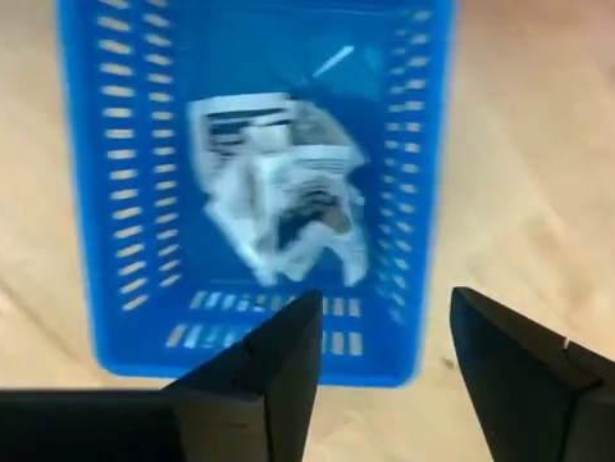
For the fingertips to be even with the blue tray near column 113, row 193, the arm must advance 4.1 centimeters.
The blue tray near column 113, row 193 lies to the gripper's left.
